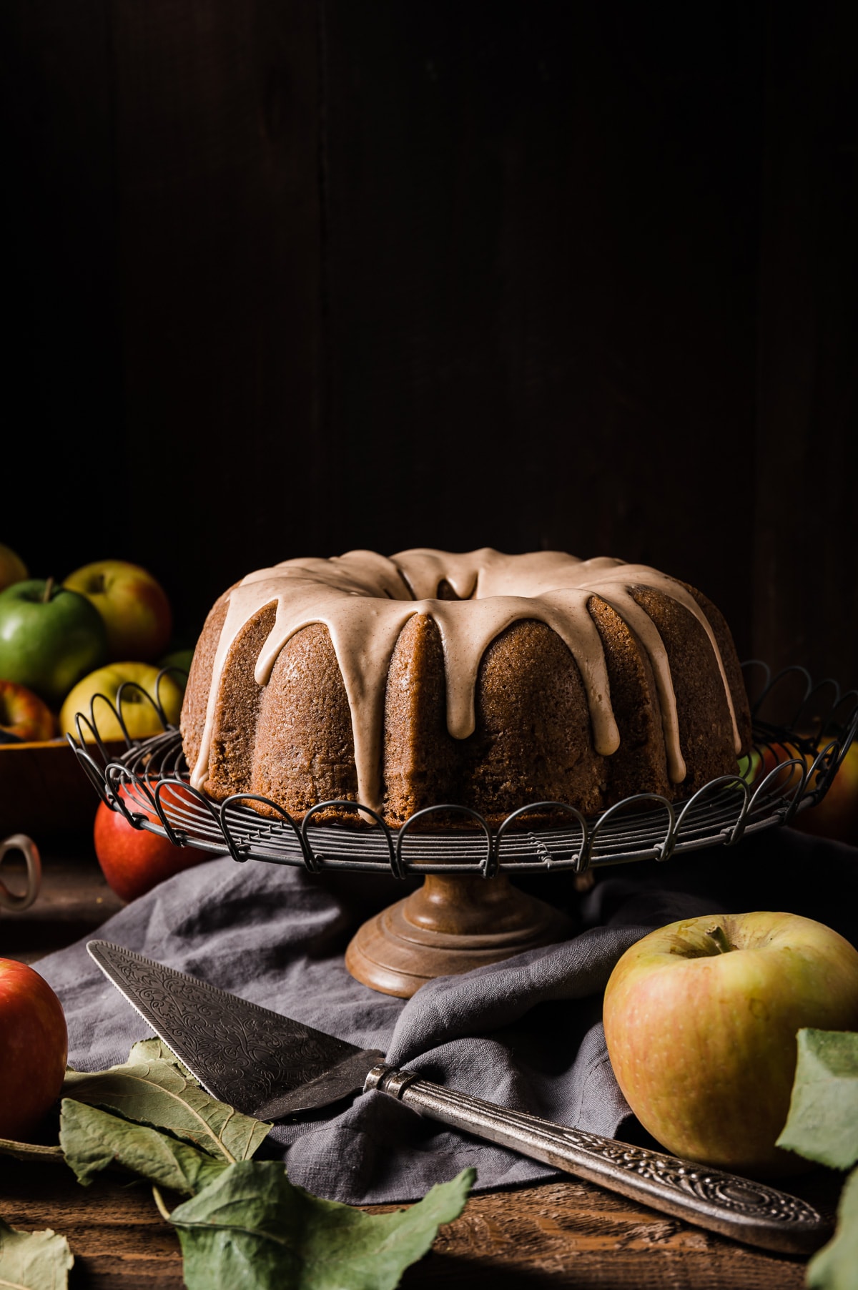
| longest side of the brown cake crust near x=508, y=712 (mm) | 215 |
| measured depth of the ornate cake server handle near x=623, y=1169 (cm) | 52.4 |
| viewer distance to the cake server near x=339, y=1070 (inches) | 23.1 |
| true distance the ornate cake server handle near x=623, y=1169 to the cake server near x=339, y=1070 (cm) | 11.1 |
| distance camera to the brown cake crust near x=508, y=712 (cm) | 64.8 |
